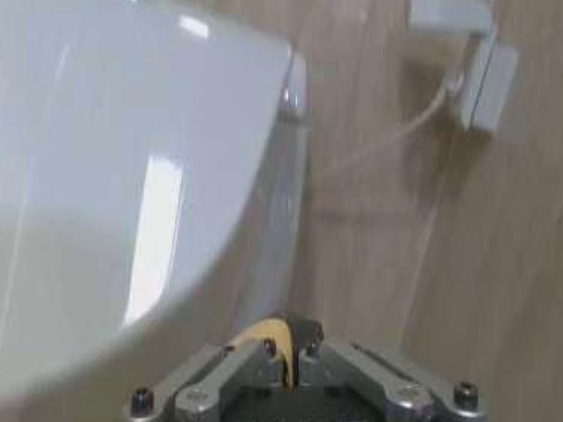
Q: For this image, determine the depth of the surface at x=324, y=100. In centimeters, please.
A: 81.3 centimeters.
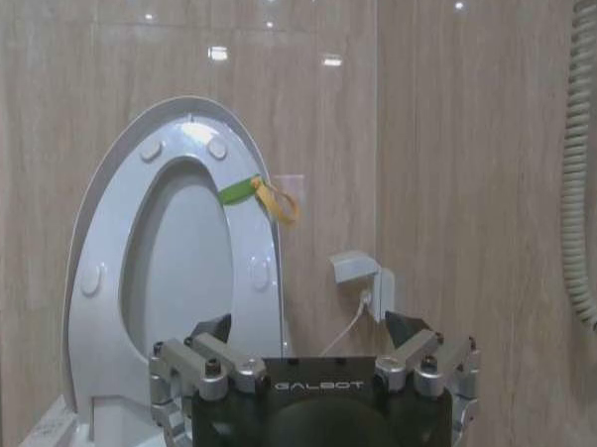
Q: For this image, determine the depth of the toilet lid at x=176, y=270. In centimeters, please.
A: 63.2 centimeters.
